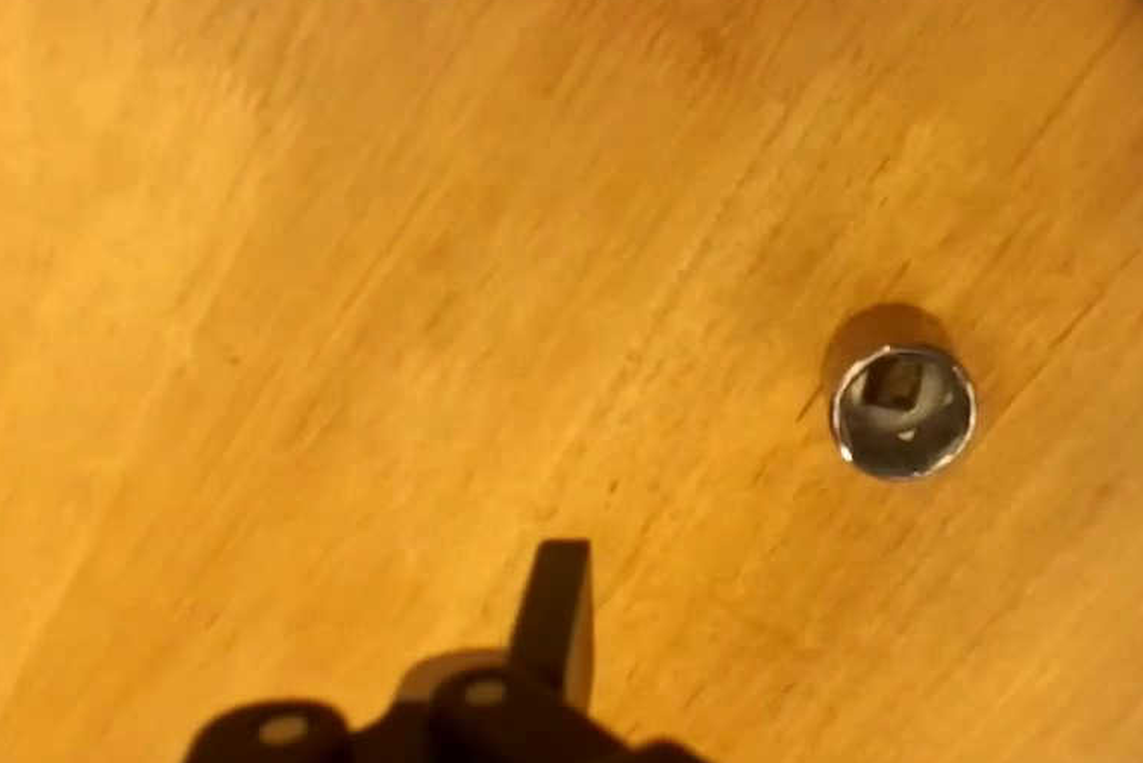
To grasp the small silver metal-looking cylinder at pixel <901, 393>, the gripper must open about 2.7 cm.
